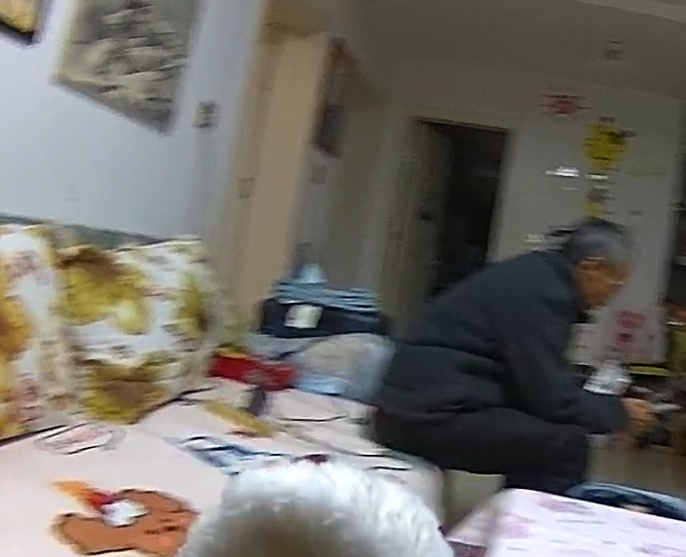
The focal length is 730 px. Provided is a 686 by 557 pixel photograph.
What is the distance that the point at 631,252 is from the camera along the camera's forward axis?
4.718 ft

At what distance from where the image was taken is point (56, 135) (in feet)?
4.34

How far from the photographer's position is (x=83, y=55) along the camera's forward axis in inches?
53.27

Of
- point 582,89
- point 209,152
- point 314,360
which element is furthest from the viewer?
point 582,89

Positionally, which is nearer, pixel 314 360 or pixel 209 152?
pixel 314 360

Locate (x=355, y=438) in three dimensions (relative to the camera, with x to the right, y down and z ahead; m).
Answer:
(0.022, 0.304, 1.368)

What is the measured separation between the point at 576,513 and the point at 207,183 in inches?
57.26

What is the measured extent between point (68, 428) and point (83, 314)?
20.0 centimetres

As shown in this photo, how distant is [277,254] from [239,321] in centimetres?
92.6

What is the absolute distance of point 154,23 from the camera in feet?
5.17

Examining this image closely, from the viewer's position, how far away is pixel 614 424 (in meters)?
1.34

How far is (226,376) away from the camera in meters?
1.64

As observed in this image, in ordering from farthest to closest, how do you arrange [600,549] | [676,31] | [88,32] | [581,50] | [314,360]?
[581,50]
[676,31]
[314,360]
[88,32]
[600,549]

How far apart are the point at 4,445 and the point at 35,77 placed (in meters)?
0.69

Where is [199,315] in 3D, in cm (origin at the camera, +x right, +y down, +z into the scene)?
(-27.5, 6.5, 138.1)

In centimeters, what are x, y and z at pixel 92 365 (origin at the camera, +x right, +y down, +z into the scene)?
(-41.3, 13.1, 114.5)

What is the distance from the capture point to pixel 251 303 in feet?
9.03

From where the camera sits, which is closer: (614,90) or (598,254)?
(598,254)

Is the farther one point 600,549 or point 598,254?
point 598,254

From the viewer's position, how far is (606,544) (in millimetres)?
702

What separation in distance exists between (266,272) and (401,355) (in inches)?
54.84

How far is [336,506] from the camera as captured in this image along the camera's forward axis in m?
0.11

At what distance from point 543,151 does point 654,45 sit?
2.992 feet
